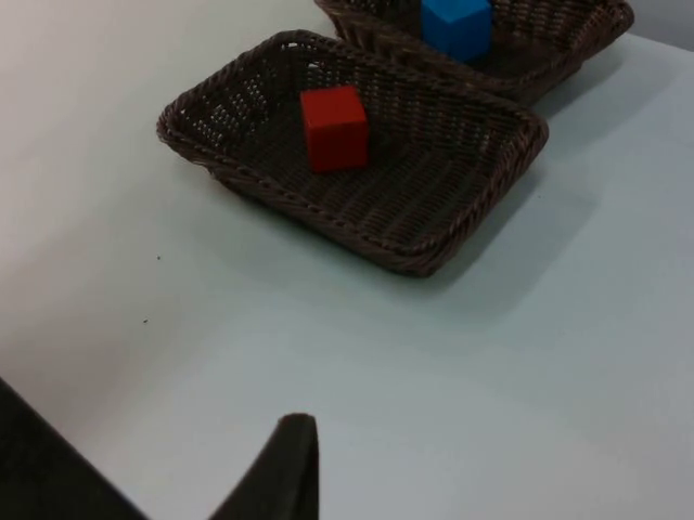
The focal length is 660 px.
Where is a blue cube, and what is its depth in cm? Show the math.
Position in the image: (455, 24)
Opposite edges: (421, 31), (490, 31)
Apparent size = 490 − 421 = 69 px
Real size ≈ 6.8 cm
Depth = focal length × real size ÷ apparent size = 660 × 6.8 ÷ 69 = 65.0 cm
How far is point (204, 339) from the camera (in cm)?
48.3
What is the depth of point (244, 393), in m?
0.450
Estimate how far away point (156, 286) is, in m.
0.522
